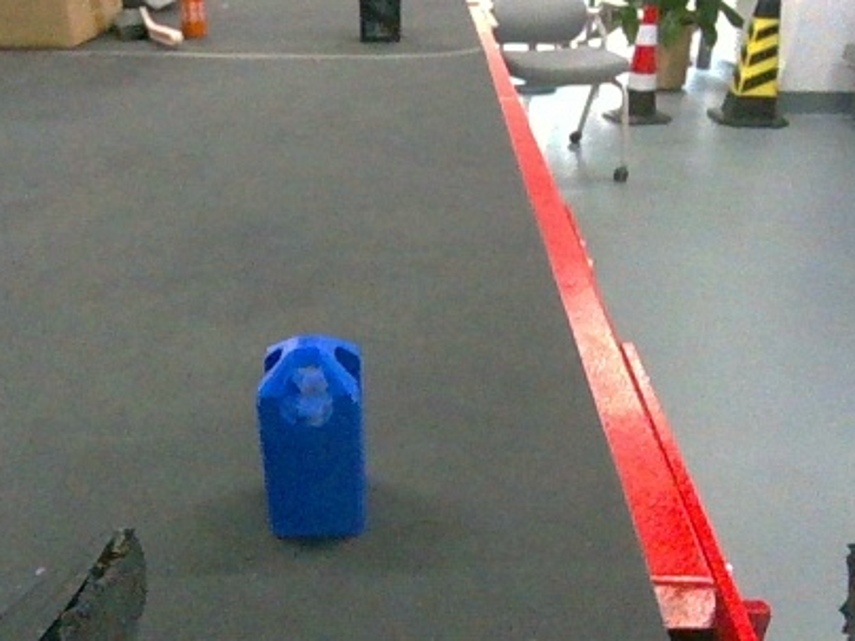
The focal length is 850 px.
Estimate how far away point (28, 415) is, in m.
0.508
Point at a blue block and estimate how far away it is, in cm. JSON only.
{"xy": [312, 426], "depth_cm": 37.8}
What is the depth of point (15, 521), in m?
0.425
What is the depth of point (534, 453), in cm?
47.1
